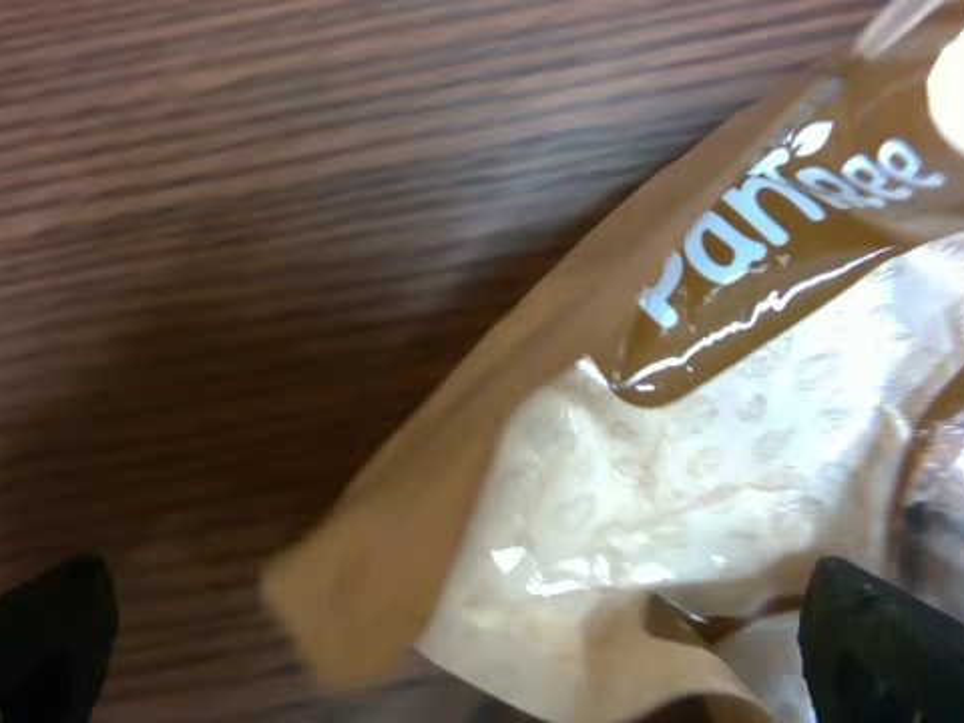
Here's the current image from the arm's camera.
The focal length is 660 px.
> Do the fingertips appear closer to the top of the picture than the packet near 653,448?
No.
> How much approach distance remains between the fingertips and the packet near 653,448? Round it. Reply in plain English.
The fingertips would draw even with the packet near 653,448 after a forward move of 2 cm.
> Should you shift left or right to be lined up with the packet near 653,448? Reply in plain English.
In the photo, the packet near 653,448 is found to the right of the gripper.
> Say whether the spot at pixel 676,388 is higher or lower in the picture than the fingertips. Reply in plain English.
In the picture, the spot at pixel 676,388 appears higher than the fingertips.
